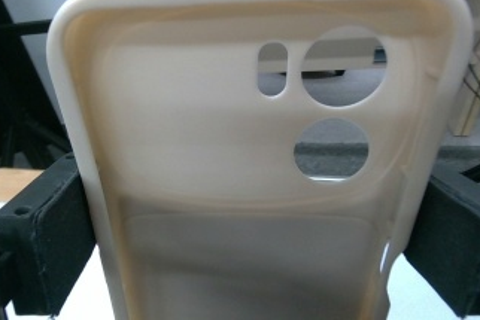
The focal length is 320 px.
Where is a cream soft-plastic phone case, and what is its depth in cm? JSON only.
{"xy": [255, 148], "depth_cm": 7.3}
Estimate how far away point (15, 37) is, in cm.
125.1
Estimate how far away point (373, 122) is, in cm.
6.8
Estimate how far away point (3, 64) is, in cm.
133.4
